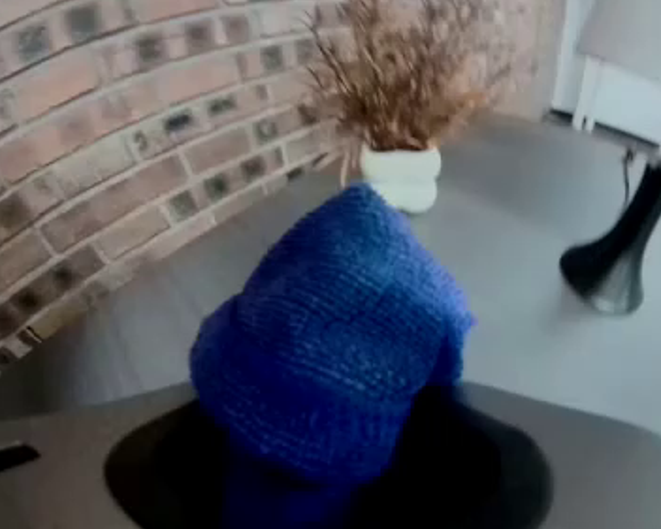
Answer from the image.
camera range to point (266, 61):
40 cm
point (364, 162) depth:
31 cm
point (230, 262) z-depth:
32 cm
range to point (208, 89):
36 cm
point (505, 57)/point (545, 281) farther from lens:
point (505, 57)
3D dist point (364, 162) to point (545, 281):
23 cm
